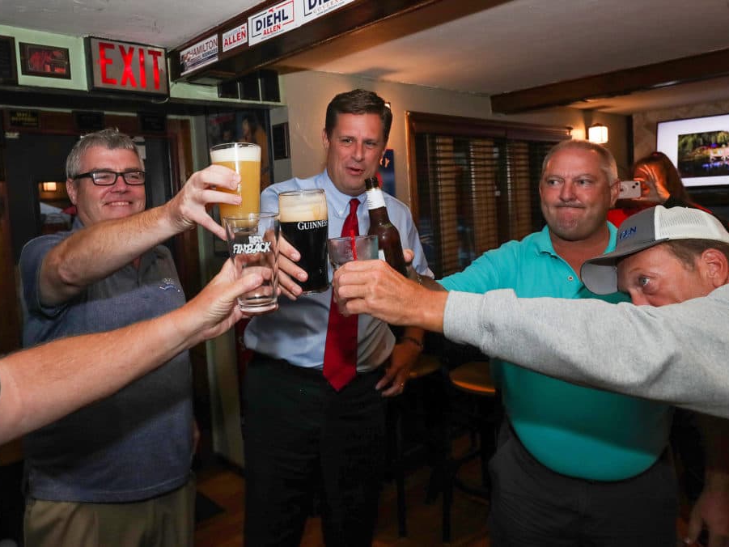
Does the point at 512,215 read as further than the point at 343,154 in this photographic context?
Yes

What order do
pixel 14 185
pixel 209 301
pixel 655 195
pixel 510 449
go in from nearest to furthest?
pixel 209 301 < pixel 510 449 < pixel 14 185 < pixel 655 195

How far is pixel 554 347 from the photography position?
42.6 inches

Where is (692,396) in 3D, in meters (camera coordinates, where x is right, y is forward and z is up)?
(0.65, 1.10, -0.24)

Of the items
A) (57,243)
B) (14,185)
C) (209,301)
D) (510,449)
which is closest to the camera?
(209,301)

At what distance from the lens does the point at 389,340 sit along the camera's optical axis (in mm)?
2500

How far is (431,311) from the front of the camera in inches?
46.0

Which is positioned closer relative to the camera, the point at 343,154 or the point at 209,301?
the point at 209,301

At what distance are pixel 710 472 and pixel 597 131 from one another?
5.91 meters

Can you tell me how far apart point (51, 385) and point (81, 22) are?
7.76 feet

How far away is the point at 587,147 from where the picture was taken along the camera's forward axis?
88.5 inches

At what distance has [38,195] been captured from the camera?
135 inches

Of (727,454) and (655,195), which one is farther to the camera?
(655,195)

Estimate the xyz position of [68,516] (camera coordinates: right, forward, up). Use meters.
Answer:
(-0.90, 1.66, -0.74)

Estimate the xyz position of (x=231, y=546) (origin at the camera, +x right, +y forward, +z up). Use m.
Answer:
(-0.81, 3.32, -1.66)

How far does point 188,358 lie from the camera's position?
6.39 ft

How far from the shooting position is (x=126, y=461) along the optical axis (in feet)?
5.66

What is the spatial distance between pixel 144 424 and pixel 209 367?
8.63ft

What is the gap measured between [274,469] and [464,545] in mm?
1757

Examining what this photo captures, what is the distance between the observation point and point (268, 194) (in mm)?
2208

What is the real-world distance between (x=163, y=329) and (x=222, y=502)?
3105 millimetres

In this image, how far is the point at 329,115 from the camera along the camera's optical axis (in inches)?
96.3

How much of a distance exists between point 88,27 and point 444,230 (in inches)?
127
